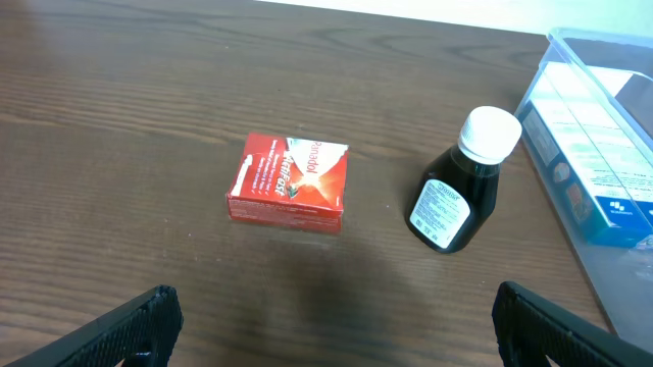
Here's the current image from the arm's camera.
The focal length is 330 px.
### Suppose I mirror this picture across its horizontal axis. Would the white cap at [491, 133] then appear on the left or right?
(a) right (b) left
a

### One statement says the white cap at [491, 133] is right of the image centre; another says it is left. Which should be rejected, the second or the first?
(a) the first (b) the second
b

